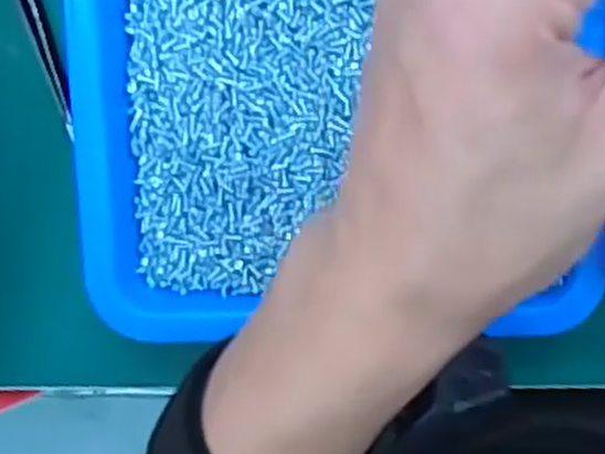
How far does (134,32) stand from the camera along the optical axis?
282 millimetres

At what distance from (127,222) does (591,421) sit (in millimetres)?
211

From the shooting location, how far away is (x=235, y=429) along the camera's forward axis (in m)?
0.208

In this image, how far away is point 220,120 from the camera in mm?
284

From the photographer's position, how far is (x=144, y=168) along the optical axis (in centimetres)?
29.3

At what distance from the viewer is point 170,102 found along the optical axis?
285 mm

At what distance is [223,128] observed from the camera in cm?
28.5

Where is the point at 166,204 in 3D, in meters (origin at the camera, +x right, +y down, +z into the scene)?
(-0.045, -0.009, 0.295)

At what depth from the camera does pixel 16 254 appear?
38.2 cm

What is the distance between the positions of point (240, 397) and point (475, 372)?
7.0cm

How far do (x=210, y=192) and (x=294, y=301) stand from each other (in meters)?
0.100

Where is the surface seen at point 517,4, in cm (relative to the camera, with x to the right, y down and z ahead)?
(3.6, -3.7, 13.1)

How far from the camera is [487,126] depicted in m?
0.142

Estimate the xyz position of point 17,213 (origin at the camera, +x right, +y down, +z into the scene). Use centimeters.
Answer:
(-11.9, -0.8, 38.0)

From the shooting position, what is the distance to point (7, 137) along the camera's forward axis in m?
0.374
